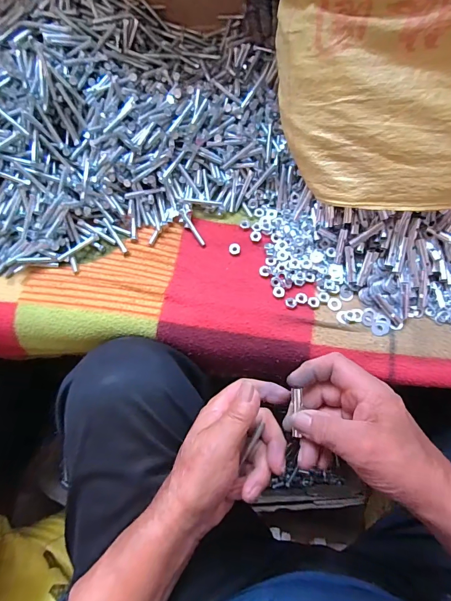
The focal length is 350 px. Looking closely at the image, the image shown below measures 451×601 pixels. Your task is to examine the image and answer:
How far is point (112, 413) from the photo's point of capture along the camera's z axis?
329mm

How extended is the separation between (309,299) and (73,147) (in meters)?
0.367

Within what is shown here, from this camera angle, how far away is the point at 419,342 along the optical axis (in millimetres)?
409

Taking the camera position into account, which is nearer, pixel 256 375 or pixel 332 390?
pixel 332 390

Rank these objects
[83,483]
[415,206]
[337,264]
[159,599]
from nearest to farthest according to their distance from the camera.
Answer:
[159,599]
[83,483]
[415,206]
[337,264]

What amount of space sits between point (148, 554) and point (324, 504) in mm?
428

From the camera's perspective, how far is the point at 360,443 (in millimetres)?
276

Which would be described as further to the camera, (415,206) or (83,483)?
(415,206)

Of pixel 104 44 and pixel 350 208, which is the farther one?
pixel 104 44

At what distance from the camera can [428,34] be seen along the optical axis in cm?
30.7

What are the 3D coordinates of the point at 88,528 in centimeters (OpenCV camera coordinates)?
(-12.4, 20.6, 33.7)

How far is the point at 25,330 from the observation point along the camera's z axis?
441mm

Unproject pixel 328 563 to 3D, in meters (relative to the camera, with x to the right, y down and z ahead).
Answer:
(0.133, 0.334, 0.463)

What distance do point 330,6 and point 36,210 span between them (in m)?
0.402

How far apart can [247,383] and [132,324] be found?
0.548ft

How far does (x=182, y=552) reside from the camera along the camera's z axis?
0.303 m

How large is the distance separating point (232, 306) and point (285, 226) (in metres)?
0.132

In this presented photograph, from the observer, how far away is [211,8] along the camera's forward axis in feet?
1.608

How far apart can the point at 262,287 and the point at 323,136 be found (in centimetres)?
18.6

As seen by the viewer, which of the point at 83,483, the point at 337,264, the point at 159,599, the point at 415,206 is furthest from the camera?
the point at 337,264

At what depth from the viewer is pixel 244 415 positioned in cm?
31.4

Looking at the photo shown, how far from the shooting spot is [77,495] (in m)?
0.339

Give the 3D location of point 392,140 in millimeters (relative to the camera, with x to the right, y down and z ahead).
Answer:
(172, -165, 347)
